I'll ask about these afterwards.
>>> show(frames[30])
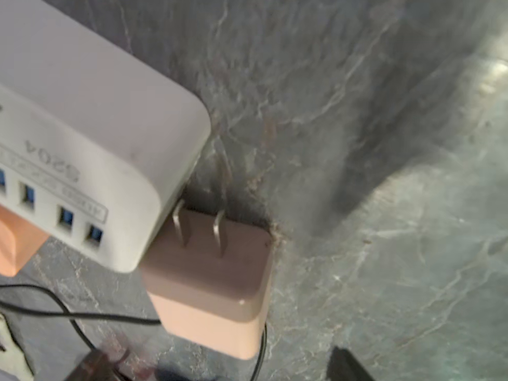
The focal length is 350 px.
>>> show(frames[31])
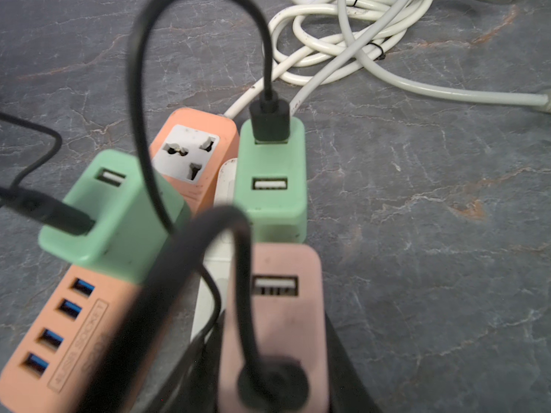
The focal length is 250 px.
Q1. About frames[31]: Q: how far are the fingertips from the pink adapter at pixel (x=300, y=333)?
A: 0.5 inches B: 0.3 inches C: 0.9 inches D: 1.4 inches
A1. D: 1.4 inches

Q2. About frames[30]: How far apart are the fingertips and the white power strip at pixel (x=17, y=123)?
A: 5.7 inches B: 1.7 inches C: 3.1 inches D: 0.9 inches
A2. C: 3.1 inches

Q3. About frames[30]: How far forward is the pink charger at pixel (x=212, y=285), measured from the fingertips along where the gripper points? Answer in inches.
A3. 0.8 inches.

